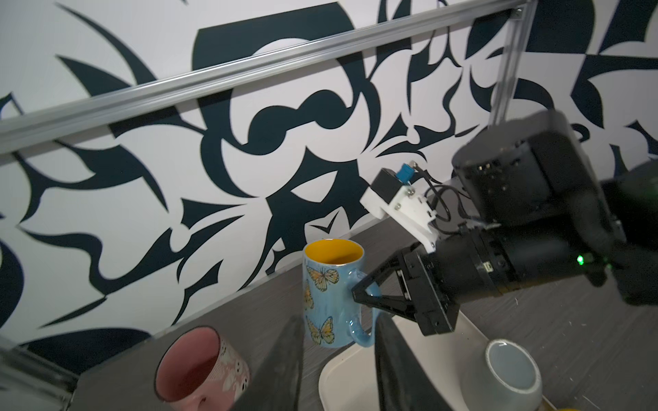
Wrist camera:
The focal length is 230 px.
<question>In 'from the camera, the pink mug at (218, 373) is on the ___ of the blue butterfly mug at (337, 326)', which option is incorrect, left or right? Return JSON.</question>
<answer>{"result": "right"}</answer>
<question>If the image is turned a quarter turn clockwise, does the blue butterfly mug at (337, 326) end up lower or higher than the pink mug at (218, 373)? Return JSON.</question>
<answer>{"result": "lower"}</answer>
